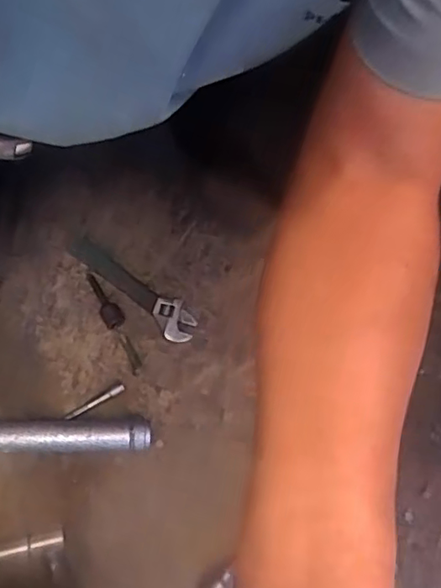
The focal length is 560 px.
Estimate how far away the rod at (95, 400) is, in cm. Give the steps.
Edge pixels: (66, 419), (124, 384)
Real size across the view: about 8.1 cm
Apparent size = sqrt((124 - 66)^2 + (419 - 384)^2) = 68 px
Distance = focal length * real size / apparent size = 560 * 8.1 / 68 = 66.7 cm
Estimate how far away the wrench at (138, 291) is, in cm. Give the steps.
Edge pixels: (79, 236), (192, 338)
Real size across the view: about 19.4 cm
Apparent size = sqrt((192 - 79)^2 + (338 - 236)^2) = 152 px
Distance = focal length * real size / apparent size = 560 * 19.4 / 152 = 71.5 cm
